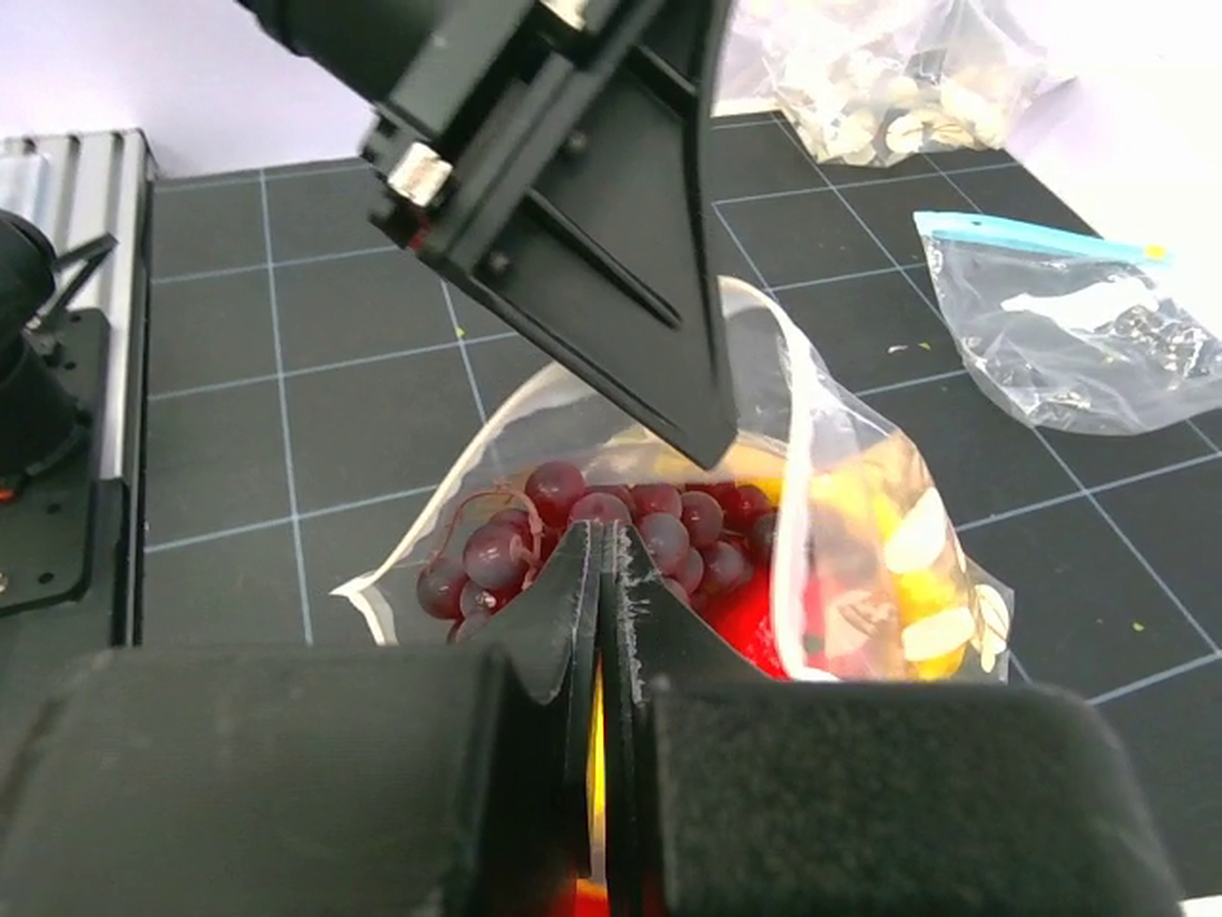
Input: How much jaw opening does the round red fruit at column 558, row 486 require, in millimetres?
Output: ~14 millimeters
Input: Give the depth of the bag at column 812, row 549 relative to the camera. Report lengths in millimetres.
Output: ~182 millimeters
